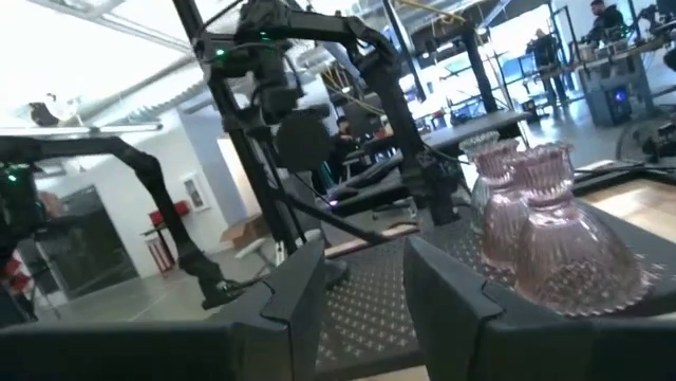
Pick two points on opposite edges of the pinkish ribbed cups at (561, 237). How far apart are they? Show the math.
Physical size ≈ 5.7 cm
Opposite edges: (512, 268), (595, 217)
Size in the image = √((595 - 512)² + (268 - 217)²) = 97 px
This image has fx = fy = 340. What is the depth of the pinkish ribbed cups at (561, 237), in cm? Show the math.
Depth = focal length × physical size / size in the image = 340 × 5.7 / 97 = 20.0 cm
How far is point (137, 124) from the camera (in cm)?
510.8
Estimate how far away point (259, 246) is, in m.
2.353
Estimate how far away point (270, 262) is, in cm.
239.7
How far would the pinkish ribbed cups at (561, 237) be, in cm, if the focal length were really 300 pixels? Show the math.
Depth = focal length × physical size / size in the image = 300 × 5.7 / 97 = 17.6 cm
